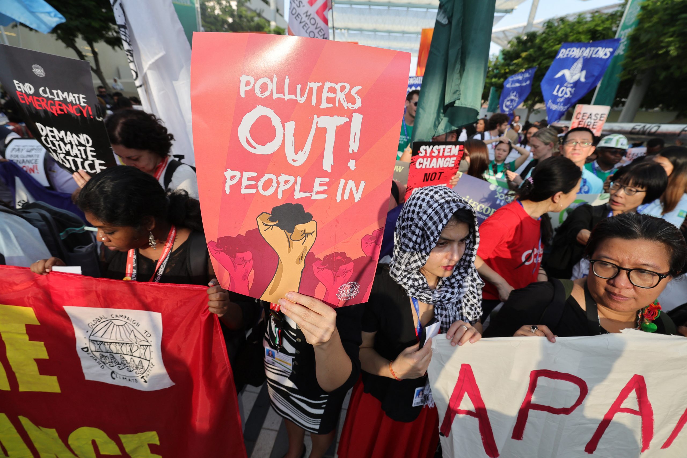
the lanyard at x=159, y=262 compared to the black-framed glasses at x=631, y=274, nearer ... the black-framed glasses
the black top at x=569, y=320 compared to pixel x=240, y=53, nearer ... pixel x=240, y=53
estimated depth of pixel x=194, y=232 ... 113.1 cm
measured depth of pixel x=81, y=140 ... 120.0 cm
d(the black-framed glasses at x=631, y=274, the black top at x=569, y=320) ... 17.7 cm
